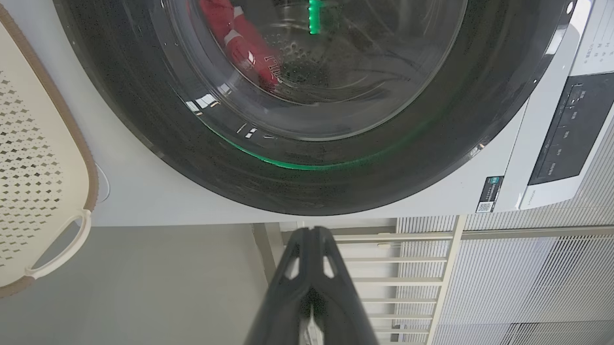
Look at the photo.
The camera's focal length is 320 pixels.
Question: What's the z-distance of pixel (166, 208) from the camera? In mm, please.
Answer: 472 mm

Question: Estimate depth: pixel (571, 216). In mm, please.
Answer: 1436 mm

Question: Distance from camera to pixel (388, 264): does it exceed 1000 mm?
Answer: yes

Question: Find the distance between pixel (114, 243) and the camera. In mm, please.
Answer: 618 mm

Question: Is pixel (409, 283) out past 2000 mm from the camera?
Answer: no

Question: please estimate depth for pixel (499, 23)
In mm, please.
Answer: 292 mm

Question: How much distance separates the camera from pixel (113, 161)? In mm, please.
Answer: 431 mm

